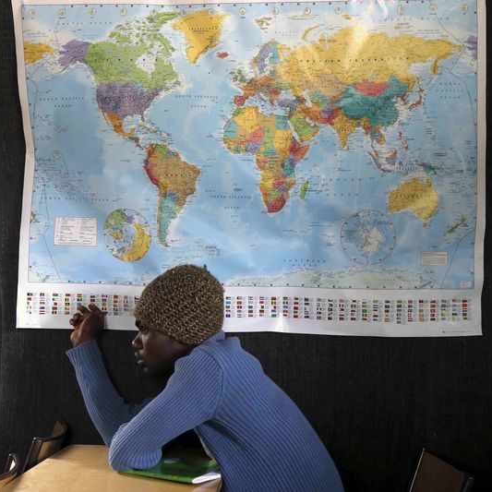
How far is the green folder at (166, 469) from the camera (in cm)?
168.4
